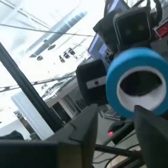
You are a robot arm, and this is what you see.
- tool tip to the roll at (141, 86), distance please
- 4.5 centimetres.
